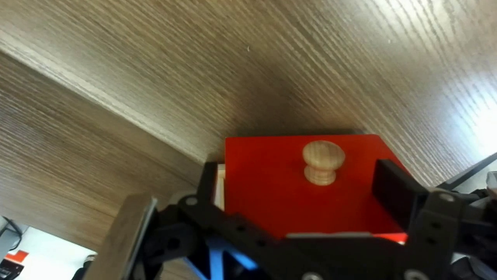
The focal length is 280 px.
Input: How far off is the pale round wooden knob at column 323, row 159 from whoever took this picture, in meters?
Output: Its depth is about 0.165 meters.
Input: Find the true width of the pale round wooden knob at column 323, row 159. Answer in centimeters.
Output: Somewhere near 2.2 centimeters.
